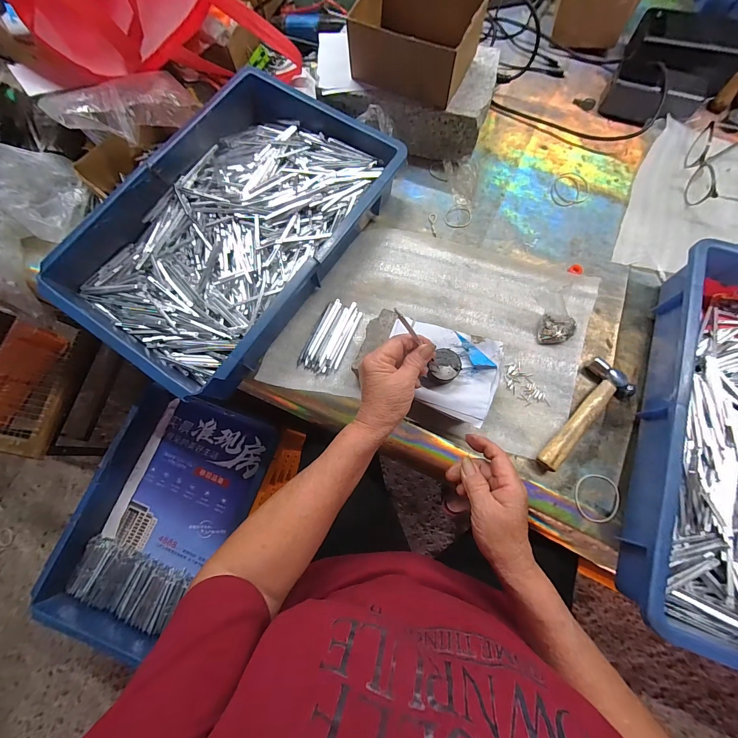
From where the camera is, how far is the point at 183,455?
0.664 metres

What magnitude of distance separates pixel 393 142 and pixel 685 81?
423 millimetres

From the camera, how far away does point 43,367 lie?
0.920 metres

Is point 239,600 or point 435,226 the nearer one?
point 239,600

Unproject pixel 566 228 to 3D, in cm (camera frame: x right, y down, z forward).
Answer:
(28.9, -20.6, 48.6)

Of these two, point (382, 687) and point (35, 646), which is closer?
point (382, 687)

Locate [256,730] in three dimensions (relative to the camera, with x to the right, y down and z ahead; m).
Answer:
(-0.056, 0.180, 0.165)

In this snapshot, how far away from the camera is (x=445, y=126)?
469mm

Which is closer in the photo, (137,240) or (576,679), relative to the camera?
(576,679)

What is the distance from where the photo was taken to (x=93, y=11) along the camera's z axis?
39.0 centimetres

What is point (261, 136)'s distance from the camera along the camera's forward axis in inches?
19.44

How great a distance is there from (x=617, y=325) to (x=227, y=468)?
69.8 cm

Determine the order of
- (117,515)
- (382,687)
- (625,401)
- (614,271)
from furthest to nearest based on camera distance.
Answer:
1. (117,515)
2. (614,271)
3. (625,401)
4. (382,687)

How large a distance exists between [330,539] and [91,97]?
2.162 ft

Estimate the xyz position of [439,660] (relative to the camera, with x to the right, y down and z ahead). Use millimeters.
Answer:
(48, 197, 223)

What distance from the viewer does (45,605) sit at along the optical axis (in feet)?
1.753

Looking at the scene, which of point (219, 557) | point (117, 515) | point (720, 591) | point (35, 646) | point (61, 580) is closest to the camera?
point (219, 557)

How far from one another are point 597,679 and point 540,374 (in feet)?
0.970

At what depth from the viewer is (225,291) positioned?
1.472 ft

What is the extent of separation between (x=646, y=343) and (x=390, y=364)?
1.177ft

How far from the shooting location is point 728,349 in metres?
0.419

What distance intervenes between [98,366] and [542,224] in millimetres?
1126

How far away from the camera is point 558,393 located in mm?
425
